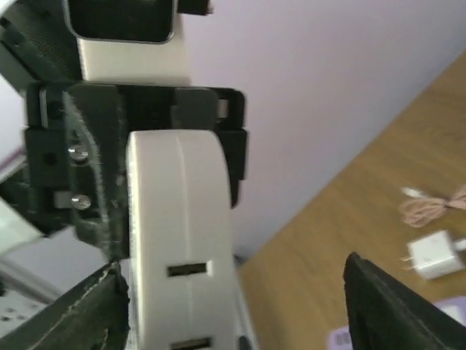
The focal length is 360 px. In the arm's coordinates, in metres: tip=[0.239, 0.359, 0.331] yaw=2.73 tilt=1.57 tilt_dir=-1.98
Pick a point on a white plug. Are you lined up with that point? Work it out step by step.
White plug: at (434, 257)
Where the gripper would land if it went straight down: (237, 281)
Error right in the picture: about 0.026 m
Error up in the picture: about 0.225 m
Picture right, in the arm's axes = (cos(yaw), sin(yaw)) = (cos(2.73), sin(2.73)) = (-0.916, 0.400)
Picture up, in the arm's axes = (-sin(yaw), cos(yaw)) = (-0.400, -0.916)
Move = error right * picture right + error up * picture up = 0.026 * (-0.916, 0.400) + 0.225 * (-0.400, -0.916) = (-0.114, -0.196) m
Goal = tip + move = (0.239, 0.359) + (-0.114, -0.196) = (0.125, 0.163) m
Length of the move = sqrt((-0.114)^2 + (-0.196)^2) = 0.227 m
Lined up (within 0.02 m)? 0.227 >= 0.02, so no
